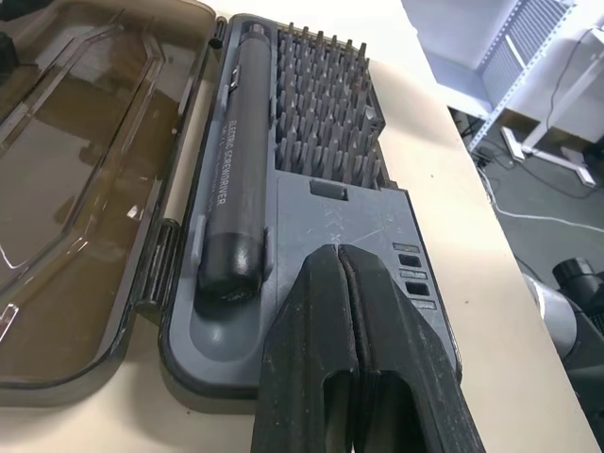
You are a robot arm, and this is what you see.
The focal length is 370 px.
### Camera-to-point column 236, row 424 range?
4 in

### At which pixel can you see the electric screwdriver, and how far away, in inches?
column 233, row 170, 5 in

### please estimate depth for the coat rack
not found

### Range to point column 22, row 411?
3 in

